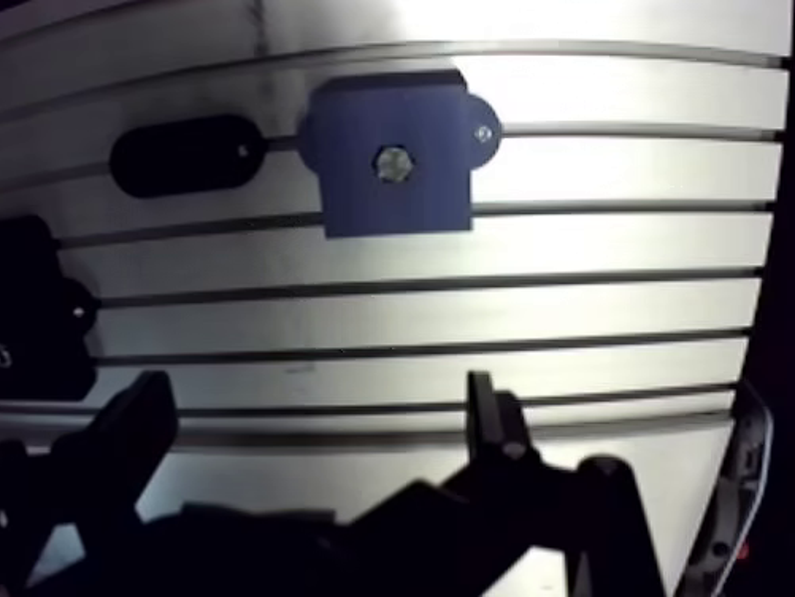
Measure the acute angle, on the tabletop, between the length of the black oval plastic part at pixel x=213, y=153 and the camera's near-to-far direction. approximately 82 degrees
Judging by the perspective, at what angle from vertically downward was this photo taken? approximately 28 degrees
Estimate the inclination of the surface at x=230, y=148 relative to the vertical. approximately 81 degrees
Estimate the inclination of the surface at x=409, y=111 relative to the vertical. approximately 89 degrees
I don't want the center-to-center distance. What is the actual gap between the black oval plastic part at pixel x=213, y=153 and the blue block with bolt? approximately 2.3 cm
